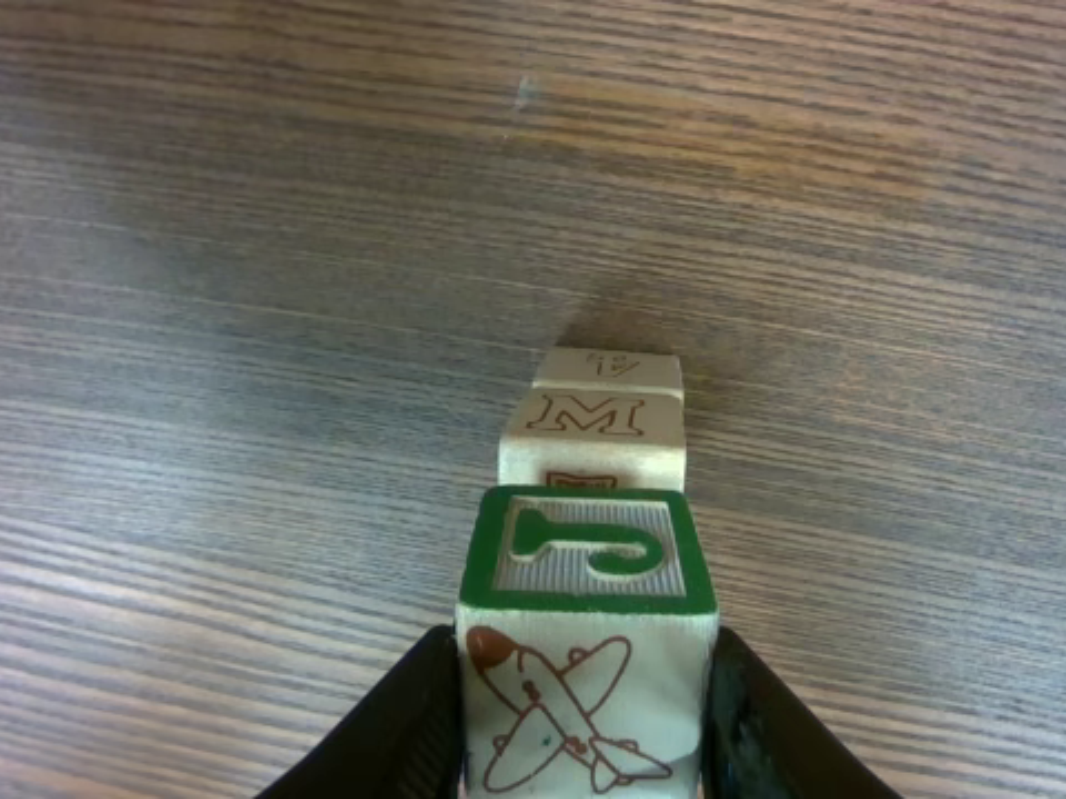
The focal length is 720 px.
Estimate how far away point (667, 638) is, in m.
0.08
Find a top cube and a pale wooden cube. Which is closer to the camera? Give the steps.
Top cube: pixel (594, 369), depth ≈ 15.0 cm
Pale wooden cube: pixel (587, 611), depth ≈ 8.2 cm
Depths: 8.2 < 15.0
Closer to the camera: pale wooden cube
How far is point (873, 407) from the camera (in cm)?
16.9
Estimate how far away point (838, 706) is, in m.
0.20
